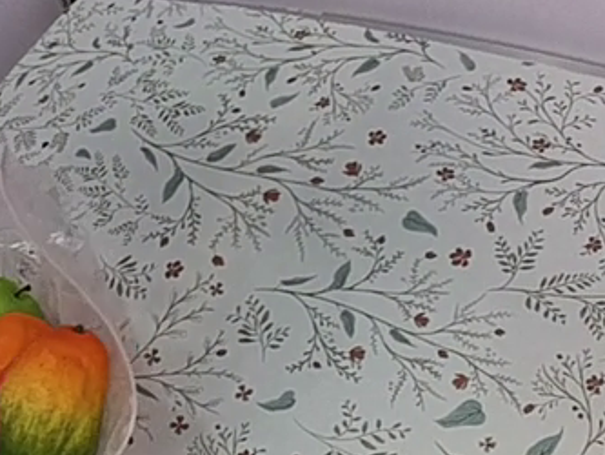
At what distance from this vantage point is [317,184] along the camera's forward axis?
535 mm

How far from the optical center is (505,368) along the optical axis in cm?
41.5

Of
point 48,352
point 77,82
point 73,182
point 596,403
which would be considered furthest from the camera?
point 77,82

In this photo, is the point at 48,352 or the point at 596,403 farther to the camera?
the point at 596,403

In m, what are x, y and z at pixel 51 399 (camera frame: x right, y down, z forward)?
(-0.130, 0.090, 0.297)

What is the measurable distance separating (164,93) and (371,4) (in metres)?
0.243

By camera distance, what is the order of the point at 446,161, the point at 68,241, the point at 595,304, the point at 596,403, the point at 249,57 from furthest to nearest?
the point at 249,57
the point at 68,241
the point at 446,161
the point at 595,304
the point at 596,403

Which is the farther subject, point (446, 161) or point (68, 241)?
point (68, 241)

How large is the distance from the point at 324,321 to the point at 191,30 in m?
0.406

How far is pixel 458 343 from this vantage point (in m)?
0.433

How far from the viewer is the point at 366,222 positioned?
50.4 cm

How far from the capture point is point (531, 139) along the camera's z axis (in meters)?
0.515

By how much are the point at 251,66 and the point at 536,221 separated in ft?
1.095

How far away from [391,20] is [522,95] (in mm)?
175

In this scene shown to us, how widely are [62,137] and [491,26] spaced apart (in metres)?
0.470

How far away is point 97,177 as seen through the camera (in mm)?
594

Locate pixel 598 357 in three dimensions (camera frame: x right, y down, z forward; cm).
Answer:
(21.1, 9.5, 40.3)

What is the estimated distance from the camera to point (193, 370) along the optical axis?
0.463 metres

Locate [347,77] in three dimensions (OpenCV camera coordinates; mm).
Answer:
(45, -148, 598)

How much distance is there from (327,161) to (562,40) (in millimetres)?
267

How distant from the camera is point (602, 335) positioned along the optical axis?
1.346 ft

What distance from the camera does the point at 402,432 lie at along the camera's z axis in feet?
1.336

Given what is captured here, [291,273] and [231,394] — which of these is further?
[291,273]
